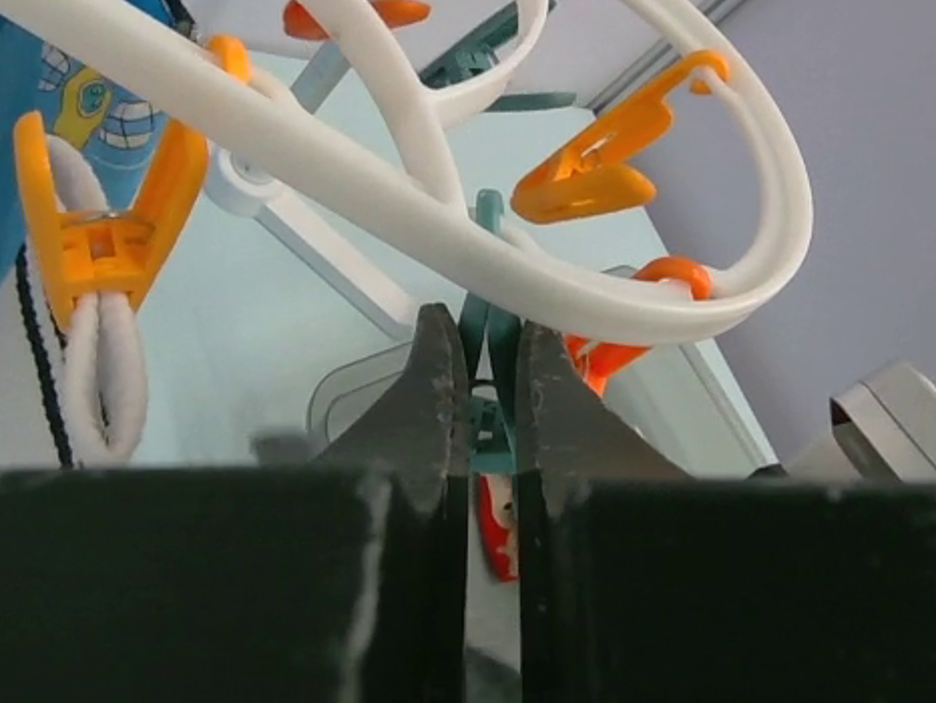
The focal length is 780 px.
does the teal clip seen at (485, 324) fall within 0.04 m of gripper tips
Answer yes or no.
yes
